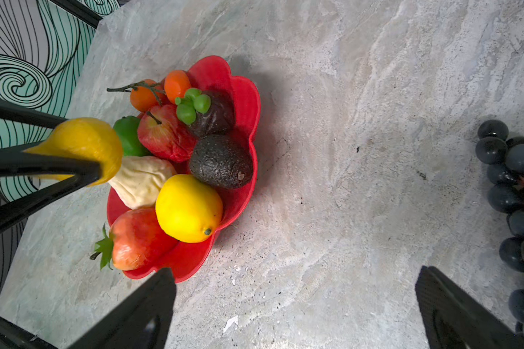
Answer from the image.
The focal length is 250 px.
Does the fruit bowl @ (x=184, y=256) lie left or right of the jaws?
Left.
I'm aiming for the avocado @ (x=220, y=164): left or right from here?
Left.
How much left-right adjustment before the fingers are lined up with the yellow fruit @ (x=189, y=203)?
10.2 centimeters left.
